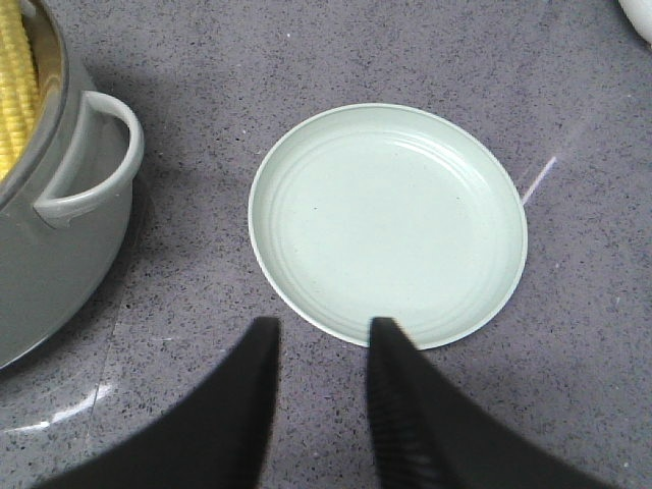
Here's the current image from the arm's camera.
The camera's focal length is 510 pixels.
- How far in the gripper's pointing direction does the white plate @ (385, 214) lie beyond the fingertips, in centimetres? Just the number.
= 26.5
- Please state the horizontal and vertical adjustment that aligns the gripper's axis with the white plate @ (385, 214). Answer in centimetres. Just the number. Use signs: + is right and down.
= +4.8, +5.8
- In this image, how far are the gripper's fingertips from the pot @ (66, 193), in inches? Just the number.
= 7.6
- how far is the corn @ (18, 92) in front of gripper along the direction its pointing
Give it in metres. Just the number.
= 0.174
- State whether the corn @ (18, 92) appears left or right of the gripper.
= left
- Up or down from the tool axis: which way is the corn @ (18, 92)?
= up
